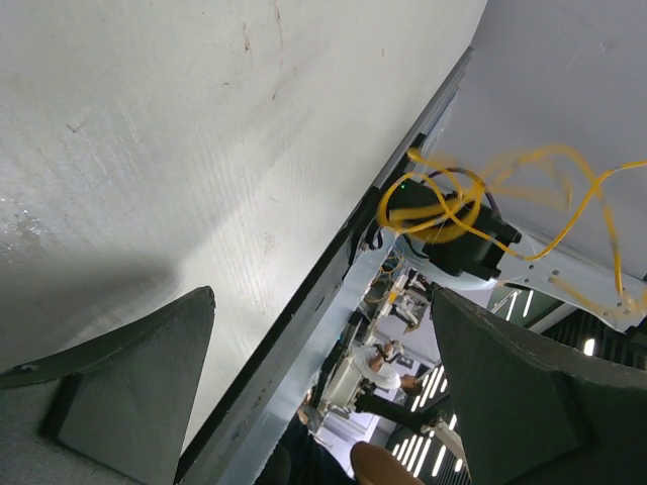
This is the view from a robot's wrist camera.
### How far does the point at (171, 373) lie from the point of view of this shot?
Approx. 107 mm.

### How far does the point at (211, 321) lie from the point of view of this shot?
Approx. 144 mm.

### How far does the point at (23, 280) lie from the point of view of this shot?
Approx. 86 mm.

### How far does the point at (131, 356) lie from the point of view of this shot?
Approx. 86 mm.

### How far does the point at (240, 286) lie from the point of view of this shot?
Approx. 207 mm.

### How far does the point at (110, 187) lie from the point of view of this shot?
Approx. 95 mm.

